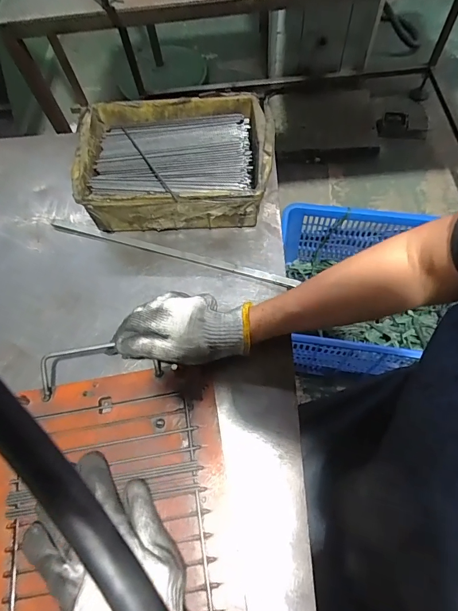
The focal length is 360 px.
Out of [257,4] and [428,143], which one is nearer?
[257,4]

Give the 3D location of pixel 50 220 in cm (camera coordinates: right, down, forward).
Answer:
(-26.2, -12.5, 53.4)

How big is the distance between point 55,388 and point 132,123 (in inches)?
15.32

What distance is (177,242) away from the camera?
50.4 cm

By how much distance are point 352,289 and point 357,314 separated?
3.2 cm

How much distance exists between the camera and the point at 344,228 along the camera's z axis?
1.075 meters

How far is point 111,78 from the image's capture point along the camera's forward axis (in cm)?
171.8

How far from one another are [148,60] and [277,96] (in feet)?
2.333

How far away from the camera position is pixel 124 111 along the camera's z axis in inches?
20.76

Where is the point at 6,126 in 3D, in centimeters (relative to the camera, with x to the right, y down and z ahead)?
(-99.8, -80.5, 163.0)

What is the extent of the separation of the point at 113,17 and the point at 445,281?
64.4 cm

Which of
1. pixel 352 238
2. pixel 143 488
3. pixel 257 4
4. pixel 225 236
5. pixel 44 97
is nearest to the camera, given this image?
pixel 143 488

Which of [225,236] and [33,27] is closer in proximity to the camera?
[225,236]

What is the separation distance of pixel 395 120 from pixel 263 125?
1212 mm

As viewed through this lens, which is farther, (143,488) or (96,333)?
(96,333)

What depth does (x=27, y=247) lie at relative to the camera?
51.6 centimetres

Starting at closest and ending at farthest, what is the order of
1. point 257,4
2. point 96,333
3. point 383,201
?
1. point 96,333
2. point 257,4
3. point 383,201

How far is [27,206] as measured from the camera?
54.8 cm

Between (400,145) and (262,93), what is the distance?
62.8 centimetres

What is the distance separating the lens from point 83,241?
51.1cm

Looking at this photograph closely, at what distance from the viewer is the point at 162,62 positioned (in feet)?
5.744

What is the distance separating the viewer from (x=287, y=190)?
1408 mm

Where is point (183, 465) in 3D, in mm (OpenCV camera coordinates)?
(-48, 167, 380)
